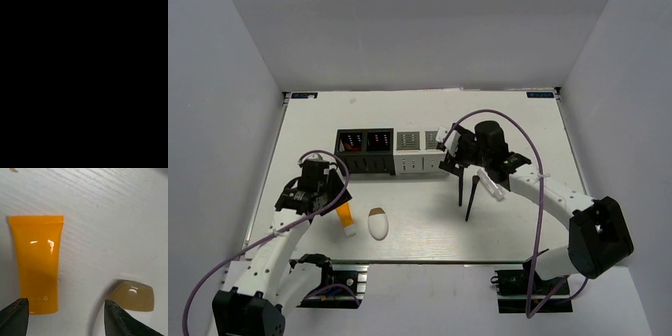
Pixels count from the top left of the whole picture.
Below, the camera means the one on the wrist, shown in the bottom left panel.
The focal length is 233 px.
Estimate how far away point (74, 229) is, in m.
0.214
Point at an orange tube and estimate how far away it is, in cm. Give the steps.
Position in the image: (37, 261)
Edge pixels: (36, 216), (36, 314)
Apparent size = 314 − 216 = 98 px
Actual size ≈ 8.9 cm
Depth = focal length × actual size / apparent size = 233 × 8.9 / 98 = 21.2 cm
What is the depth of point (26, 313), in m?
0.147
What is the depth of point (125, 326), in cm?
9.6
